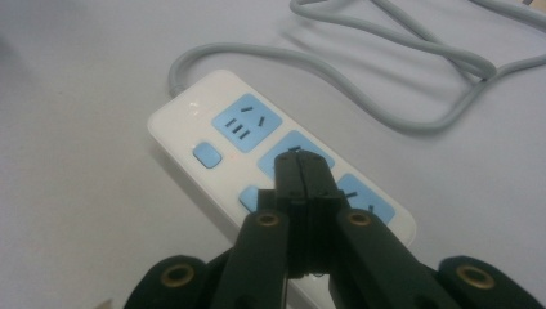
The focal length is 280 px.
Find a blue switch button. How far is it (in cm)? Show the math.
Pixel: (207, 155)
Edges: (197, 145), (216, 164)
Apparent size = √((216 − 197)² + (164 − 145)²) = 27 px
Actual size ≈ 1.7 cm
Distance = focal length × actual size / apparent size = 280 × 1.7 / 27 = 17.6 cm
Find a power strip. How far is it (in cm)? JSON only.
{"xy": [220, 129], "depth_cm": 17.7}
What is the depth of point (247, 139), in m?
0.173
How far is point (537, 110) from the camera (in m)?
0.218
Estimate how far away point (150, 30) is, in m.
0.261
